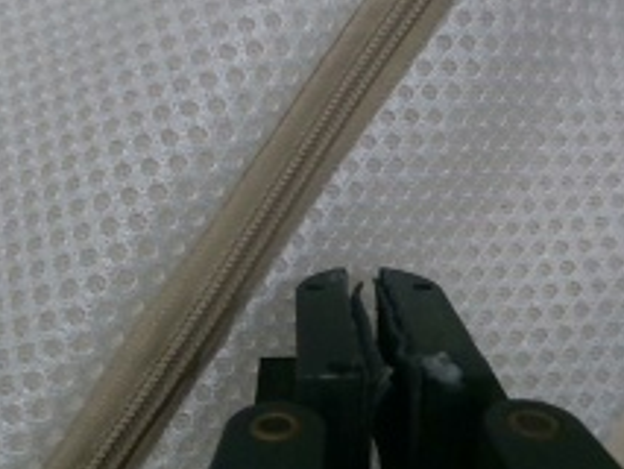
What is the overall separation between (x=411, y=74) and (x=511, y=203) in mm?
32

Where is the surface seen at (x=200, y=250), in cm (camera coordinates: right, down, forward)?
(-1.8, 0.3, 10.5)

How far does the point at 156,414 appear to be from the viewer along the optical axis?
98 mm

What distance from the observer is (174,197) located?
122 mm

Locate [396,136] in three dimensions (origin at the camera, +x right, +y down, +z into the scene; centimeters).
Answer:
(1.6, -1.8, 12.2)

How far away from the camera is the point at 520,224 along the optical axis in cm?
11.9

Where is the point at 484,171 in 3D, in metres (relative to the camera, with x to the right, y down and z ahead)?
(0.034, -0.012, 0.126)

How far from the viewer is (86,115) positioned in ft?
0.419

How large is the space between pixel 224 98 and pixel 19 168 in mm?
43

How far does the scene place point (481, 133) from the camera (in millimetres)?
129

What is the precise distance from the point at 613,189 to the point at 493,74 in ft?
0.108

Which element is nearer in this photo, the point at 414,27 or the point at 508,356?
the point at 508,356

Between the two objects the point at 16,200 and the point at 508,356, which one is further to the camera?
the point at 16,200

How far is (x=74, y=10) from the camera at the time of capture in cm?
13.5

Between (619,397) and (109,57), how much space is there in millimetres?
119

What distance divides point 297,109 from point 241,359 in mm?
53

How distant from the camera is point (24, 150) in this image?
0.127m

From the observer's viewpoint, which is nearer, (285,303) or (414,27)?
(285,303)

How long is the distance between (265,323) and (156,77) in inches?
2.25

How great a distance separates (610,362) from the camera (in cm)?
11.8

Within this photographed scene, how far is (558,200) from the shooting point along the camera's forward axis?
0.416 ft
